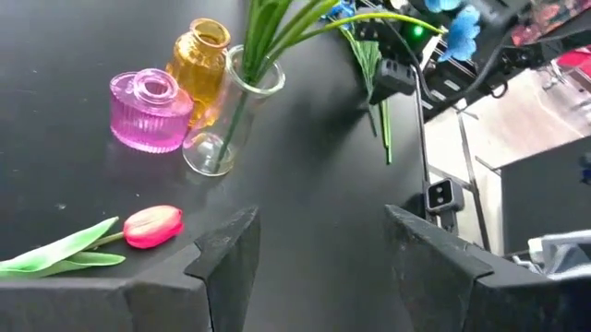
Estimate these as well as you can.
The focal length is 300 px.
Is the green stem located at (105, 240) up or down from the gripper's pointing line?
Down
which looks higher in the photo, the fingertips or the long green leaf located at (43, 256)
The fingertips
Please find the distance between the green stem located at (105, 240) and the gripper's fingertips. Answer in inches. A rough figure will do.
Approximately 9 in
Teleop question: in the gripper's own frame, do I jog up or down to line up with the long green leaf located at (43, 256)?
Down
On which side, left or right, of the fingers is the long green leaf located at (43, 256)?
Left
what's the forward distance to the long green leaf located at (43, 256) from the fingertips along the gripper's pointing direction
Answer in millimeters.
Approximately 89 mm
